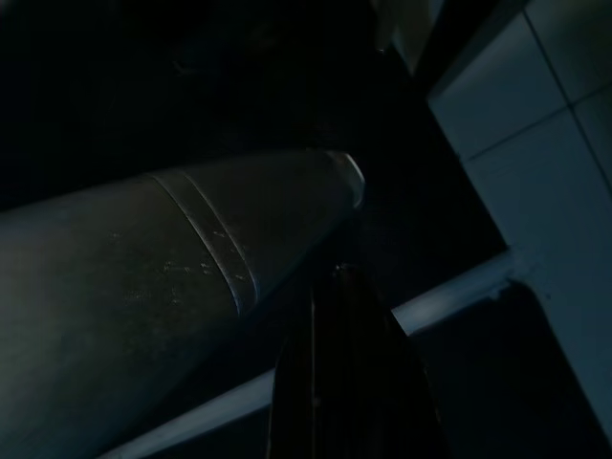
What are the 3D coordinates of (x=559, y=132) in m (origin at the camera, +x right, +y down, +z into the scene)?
(0.408, -0.149, 0.621)

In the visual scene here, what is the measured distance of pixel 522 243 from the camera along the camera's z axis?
0.634m

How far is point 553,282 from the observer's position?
2.061 feet

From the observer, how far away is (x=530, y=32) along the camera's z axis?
0.611 meters

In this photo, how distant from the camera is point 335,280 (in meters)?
0.097

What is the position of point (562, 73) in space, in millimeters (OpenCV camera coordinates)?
(405, -240, 610)

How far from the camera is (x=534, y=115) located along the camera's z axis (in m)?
0.625

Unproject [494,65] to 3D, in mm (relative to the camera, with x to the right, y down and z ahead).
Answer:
(304, -257, 623)

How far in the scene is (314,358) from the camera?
7.3 centimetres

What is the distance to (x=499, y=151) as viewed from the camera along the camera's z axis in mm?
634

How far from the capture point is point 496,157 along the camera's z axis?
635 millimetres

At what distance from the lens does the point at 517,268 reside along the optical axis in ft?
2.170
